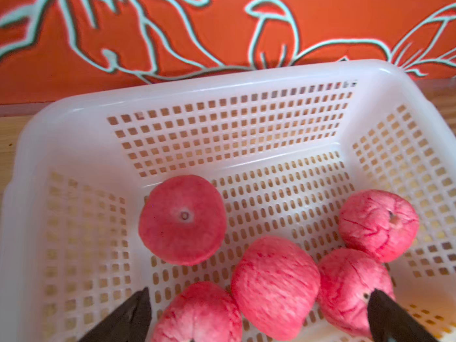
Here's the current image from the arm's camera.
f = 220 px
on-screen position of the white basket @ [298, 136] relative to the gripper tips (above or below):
above
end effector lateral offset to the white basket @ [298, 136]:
right: 49 millimeters
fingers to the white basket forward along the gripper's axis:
205 millimeters
